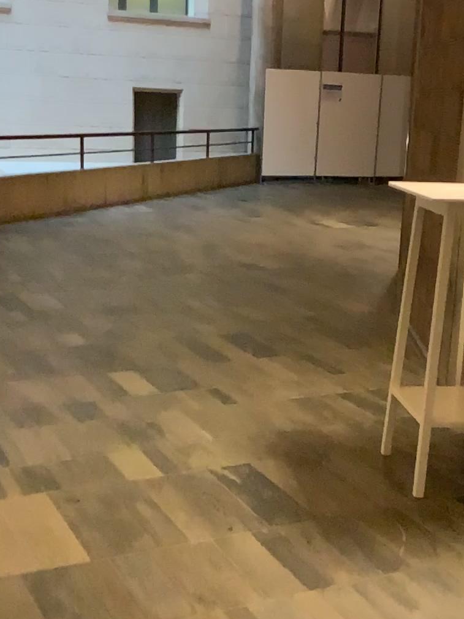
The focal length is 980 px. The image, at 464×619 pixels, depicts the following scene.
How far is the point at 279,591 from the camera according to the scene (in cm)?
303

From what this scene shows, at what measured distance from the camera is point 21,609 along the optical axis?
2.86m

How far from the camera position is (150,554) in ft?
10.7

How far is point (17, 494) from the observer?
3.70 meters

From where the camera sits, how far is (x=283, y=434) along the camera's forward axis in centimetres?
442

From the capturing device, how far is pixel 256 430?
4.47m
